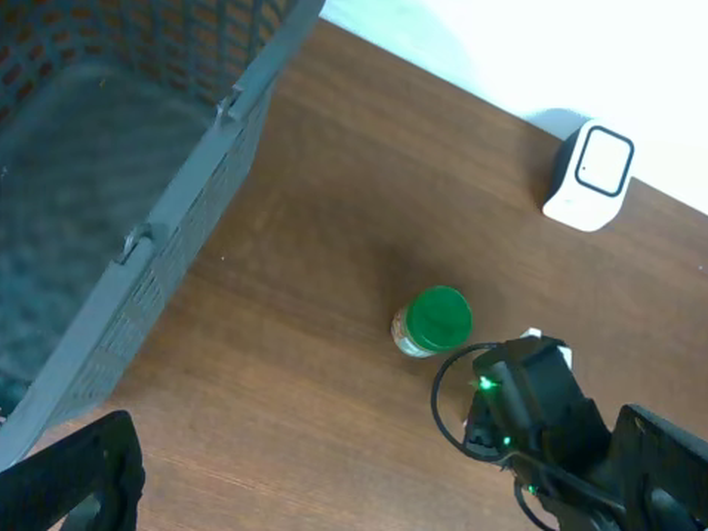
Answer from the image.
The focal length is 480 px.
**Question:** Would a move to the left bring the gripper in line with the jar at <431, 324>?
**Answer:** no

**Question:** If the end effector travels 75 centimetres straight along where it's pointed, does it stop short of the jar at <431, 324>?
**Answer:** no

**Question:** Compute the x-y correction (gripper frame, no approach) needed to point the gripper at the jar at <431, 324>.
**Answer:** right: 5.3 centimetres and down: 20.2 centimetres

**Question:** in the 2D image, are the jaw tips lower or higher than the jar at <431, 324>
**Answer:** lower

